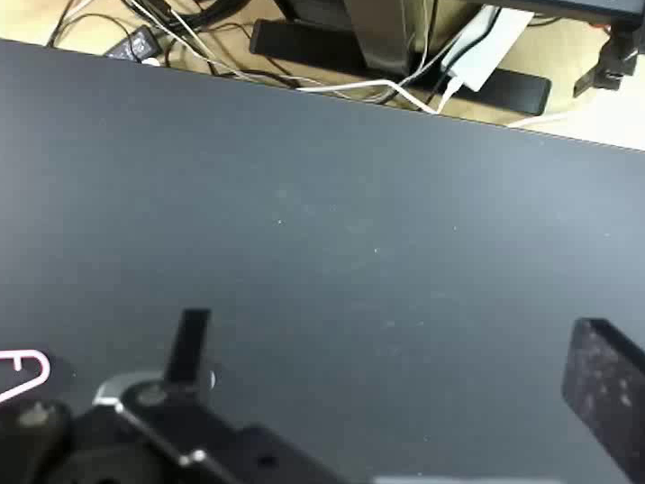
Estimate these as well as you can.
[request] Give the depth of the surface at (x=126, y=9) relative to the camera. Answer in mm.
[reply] 1683 millimeters from the camera.
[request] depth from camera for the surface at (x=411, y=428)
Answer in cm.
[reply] Roughly 65.5 centimeters from the viewpoint.
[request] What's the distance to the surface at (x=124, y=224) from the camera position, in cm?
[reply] Maybe 68.3 centimeters.
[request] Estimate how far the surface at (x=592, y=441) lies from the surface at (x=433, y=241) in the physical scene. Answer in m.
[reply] approx 0.237 meters
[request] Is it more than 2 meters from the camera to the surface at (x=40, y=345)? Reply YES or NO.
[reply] NO
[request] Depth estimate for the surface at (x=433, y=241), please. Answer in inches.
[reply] The surface at (x=433, y=241) sits about 25.3 inches away.
